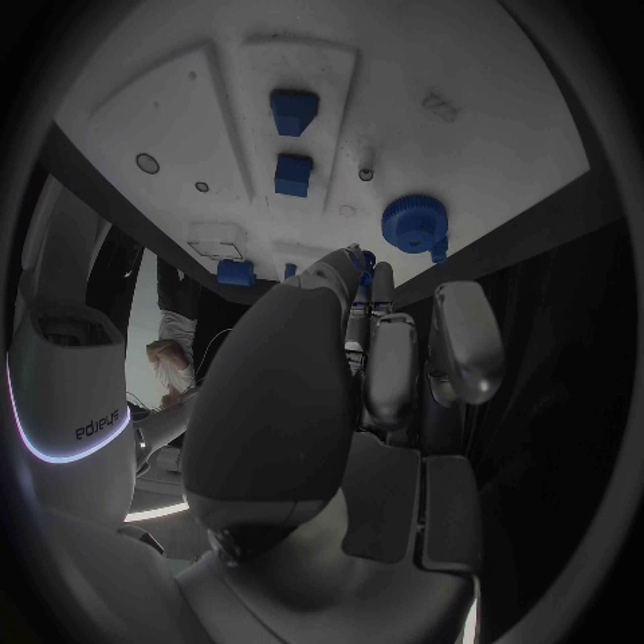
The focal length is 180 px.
Distance of the point at <207, 146> from the lens? Tell me briefly. Along the camera's viewing axis, the point at <207, 146> is 0.082 meters out.
Distance of the point at <466, 263> from the lens? Tell me briefly. Along the camera's viewing axis, the point at <466, 263> is 0.177 meters out.
Distance of the point at <297, 248> from the lens? Tell me briefly. Along the camera's viewing axis, the point at <297, 248> is 0.217 meters out.
Distance of the point at <328, 199> from the lens? Tell me briefly. Along the camera's viewing axis, the point at <328, 199> is 0.142 meters out.
